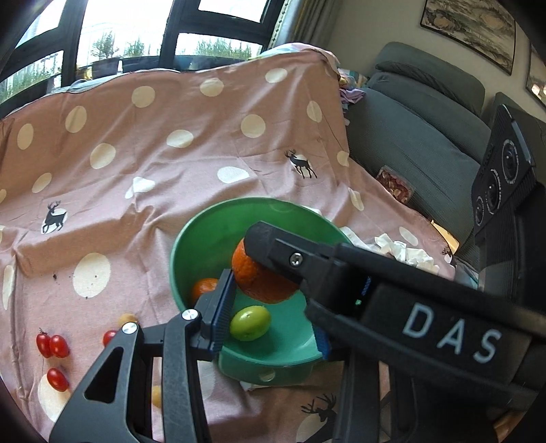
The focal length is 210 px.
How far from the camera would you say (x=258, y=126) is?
519mm

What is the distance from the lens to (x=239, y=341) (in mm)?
193

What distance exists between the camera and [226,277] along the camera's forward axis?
105 millimetres

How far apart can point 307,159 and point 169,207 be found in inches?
15.16

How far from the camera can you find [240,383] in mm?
150

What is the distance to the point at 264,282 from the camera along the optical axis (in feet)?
0.33

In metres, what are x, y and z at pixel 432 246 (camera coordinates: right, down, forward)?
(0.452, 0.065, 0.468)

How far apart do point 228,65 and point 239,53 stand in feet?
2.80

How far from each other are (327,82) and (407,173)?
37.8cm

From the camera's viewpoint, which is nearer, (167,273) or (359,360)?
(359,360)

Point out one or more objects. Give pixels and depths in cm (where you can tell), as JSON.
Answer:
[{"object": "grey sofa", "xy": [427, 136], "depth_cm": 54.2}, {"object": "smaller orange fruit", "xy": [205, 288]}, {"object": "pink dotted cloth", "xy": [171, 170], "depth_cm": 38.3}]

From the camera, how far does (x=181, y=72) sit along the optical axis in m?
0.45

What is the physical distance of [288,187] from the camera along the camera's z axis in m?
0.44

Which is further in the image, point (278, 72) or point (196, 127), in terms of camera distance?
point (278, 72)

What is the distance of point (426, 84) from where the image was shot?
566mm

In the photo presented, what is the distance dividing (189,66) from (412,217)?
1359 millimetres

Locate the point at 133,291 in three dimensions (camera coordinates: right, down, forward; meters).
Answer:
(-0.169, 0.082, 0.202)

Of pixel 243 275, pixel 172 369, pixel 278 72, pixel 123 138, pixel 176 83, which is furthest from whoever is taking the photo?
pixel 278 72
